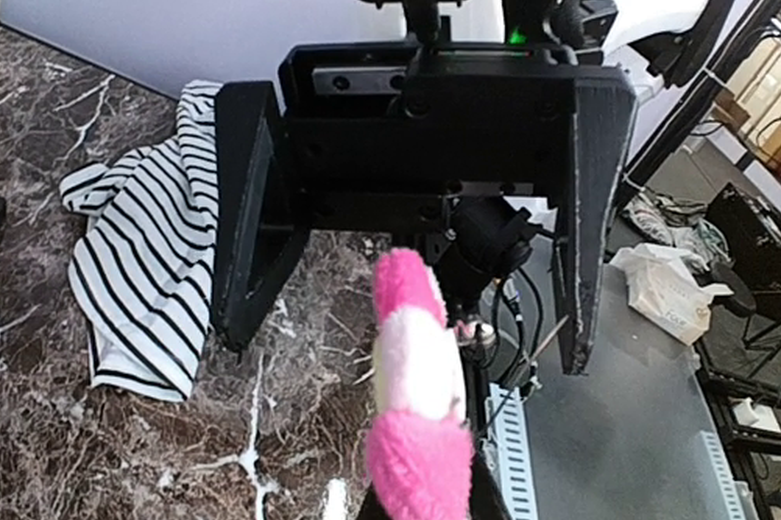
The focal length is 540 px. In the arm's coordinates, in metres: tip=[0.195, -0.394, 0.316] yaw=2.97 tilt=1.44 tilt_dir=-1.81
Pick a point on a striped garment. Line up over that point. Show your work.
Striped garment: at (141, 268)
Going straight down, the gripper lands: below the picture
Gap right in the picture ≈ -0.134 m
Gap up in the picture ≈ 0.268 m
Picture right, in the arm's axes = (cos(yaw), sin(yaw)) = (cos(2.97), sin(2.97)) = (-0.985, 0.171)
Picture up, in the arm's axes = (-sin(yaw), cos(yaw)) = (-0.171, -0.985)
Move = gap right · picture right + gap up · picture up = -0.134 · (-0.985, 0.171) + 0.268 · (-0.171, -0.985) = (0.086, -0.287) m
Goal = tip + move = (0.195, -0.394) + (0.086, -0.287) = (0.281, -0.681) m
Length of the move = √(0.086² + (-0.287)²) = 0.300 m
Lined up before the move (within 0.02 m)? 0.300 ≥ 0.02, so no
